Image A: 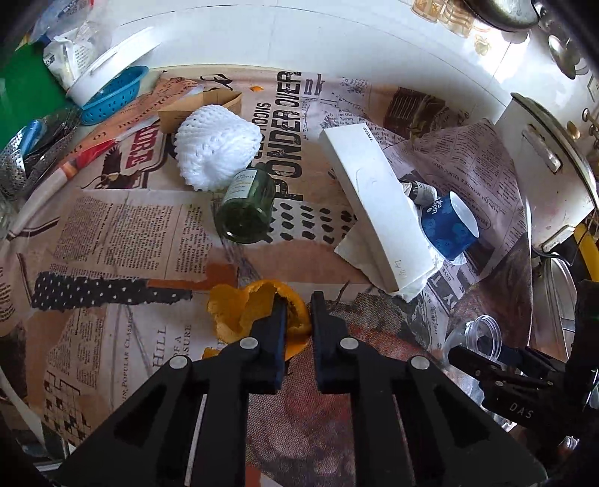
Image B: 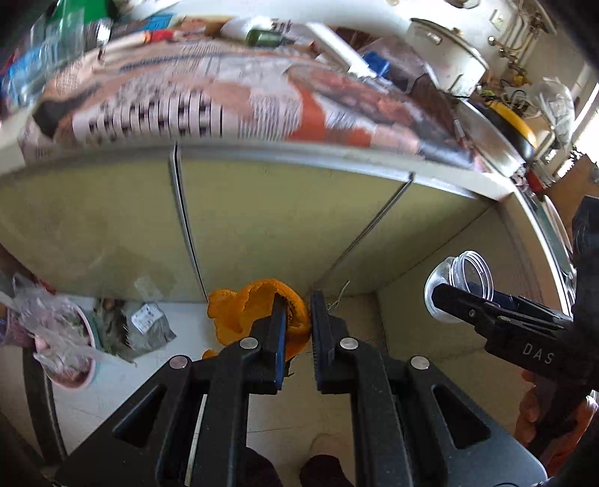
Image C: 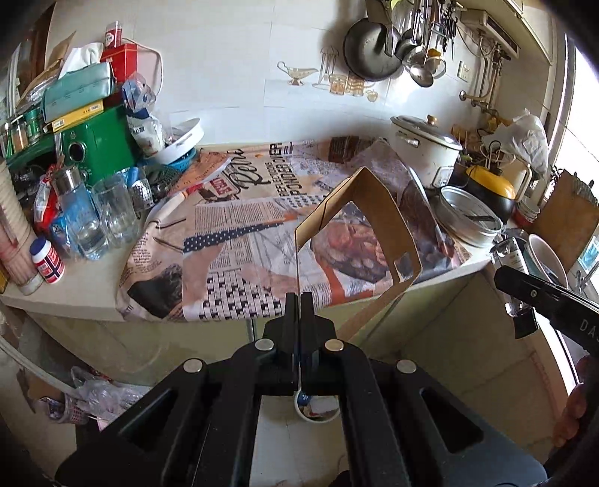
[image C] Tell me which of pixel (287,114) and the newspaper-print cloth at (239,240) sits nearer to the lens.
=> The newspaper-print cloth at (239,240)
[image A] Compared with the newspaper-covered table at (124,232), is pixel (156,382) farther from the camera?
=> Nope
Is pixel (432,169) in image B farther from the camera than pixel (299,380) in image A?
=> Yep
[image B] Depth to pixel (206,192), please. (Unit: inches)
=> 11.9 inches
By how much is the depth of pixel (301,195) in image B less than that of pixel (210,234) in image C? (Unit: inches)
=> 2.7 inches
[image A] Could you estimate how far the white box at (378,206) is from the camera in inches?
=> 7.1 inches
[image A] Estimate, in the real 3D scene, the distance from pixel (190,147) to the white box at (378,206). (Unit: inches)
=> 6.7 inches
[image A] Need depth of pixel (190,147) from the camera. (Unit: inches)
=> 6.8 inches
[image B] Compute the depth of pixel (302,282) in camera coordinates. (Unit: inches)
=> 27.4 inches
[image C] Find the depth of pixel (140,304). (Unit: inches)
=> 11.0 inches
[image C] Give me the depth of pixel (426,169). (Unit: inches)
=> 22.3 inches
